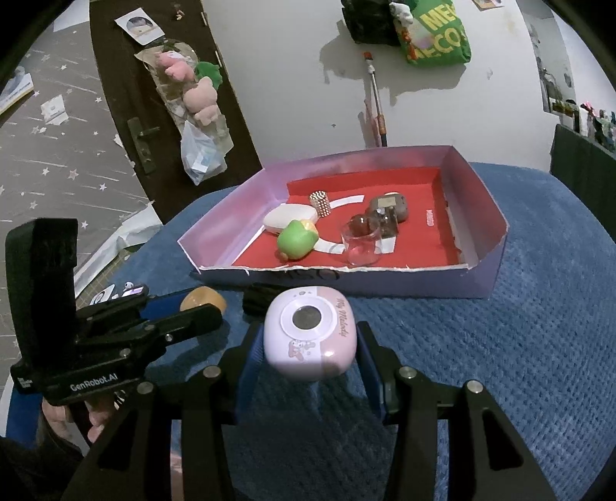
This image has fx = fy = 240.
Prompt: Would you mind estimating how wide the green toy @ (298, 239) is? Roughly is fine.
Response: About 0.04 meters.

